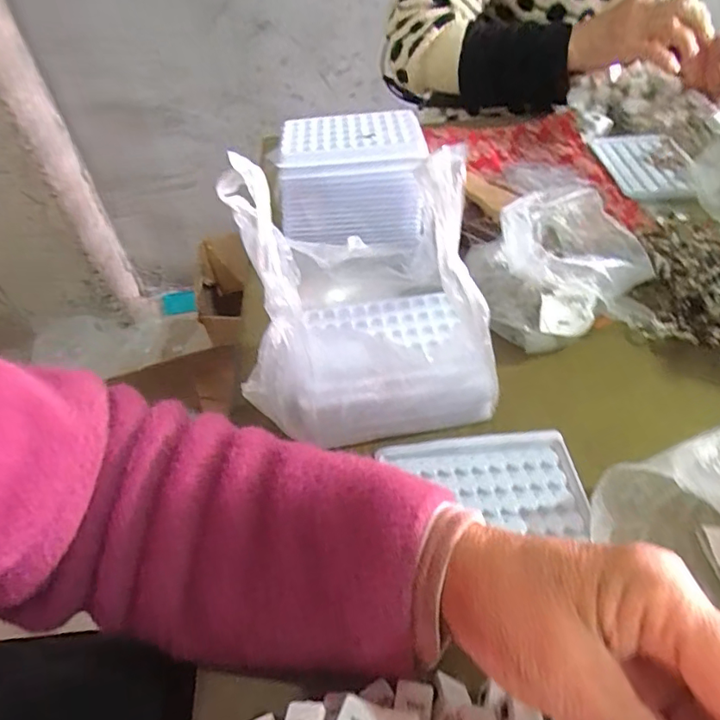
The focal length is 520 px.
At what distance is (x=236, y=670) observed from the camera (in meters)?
0.267

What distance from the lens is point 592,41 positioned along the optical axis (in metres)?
0.646

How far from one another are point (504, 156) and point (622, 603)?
0.579m

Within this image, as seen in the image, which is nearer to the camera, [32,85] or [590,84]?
[590,84]

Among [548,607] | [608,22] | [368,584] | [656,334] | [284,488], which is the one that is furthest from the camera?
[608,22]

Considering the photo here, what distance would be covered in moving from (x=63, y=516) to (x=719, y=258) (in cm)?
48.5

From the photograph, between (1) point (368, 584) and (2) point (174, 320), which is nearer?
(1) point (368, 584)

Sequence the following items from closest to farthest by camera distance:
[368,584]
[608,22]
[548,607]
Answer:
[548,607]
[368,584]
[608,22]

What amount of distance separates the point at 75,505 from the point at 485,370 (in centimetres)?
23.7

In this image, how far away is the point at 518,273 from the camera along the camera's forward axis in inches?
15.13

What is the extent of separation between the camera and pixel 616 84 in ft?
2.292

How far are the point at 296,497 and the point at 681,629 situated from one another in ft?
0.504

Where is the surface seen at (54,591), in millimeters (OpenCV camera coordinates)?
(-162, 123, 272)

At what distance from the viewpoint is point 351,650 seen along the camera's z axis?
9.21 inches

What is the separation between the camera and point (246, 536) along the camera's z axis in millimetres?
236

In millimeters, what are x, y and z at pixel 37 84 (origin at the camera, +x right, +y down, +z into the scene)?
(-691, -591, 1112)

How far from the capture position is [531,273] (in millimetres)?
377

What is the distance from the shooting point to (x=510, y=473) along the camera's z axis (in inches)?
13.56

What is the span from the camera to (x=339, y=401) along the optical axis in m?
0.338

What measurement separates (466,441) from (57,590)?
25.7 centimetres

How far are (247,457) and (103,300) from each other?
1.332 meters

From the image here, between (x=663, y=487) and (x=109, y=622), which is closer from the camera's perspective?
(x=109, y=622)

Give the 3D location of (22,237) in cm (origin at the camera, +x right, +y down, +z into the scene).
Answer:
(-81.5, -29.6, 125.1)
